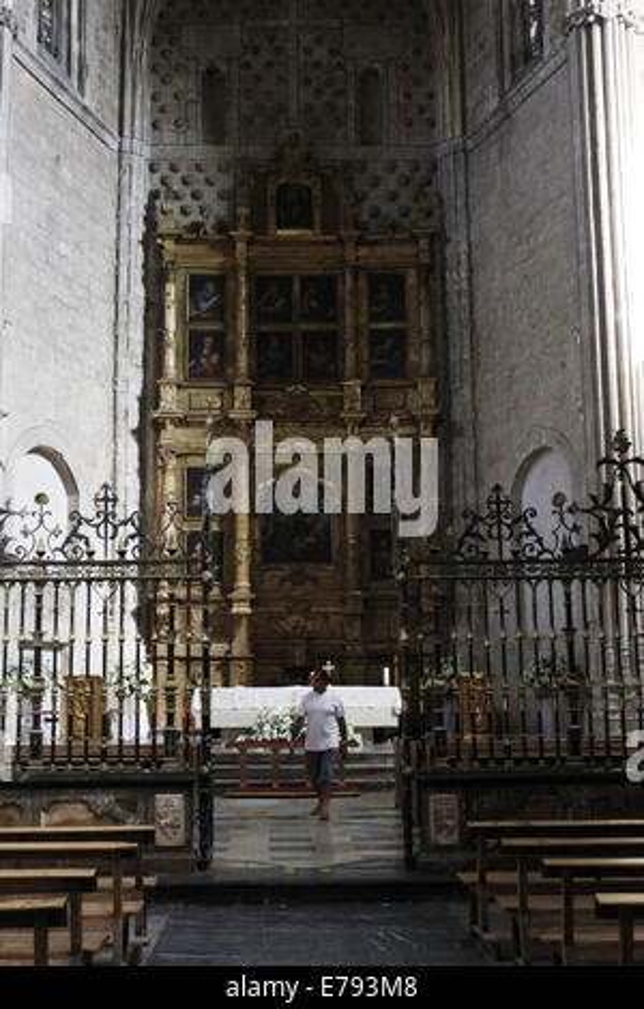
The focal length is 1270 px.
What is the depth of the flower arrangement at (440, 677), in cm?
973.4
